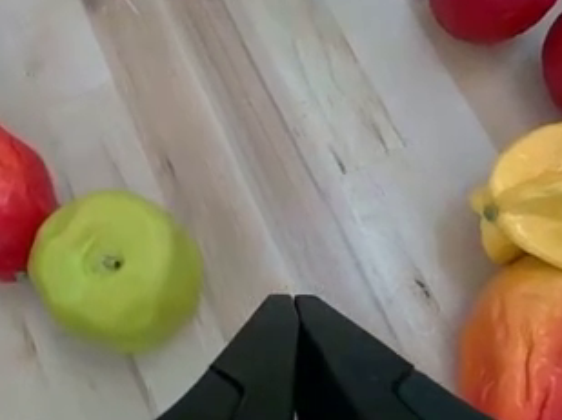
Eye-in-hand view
Prompt: Judging by the image, how wide do you think the green apple seen at (113, 270) is, in inches?
Response: 2.8

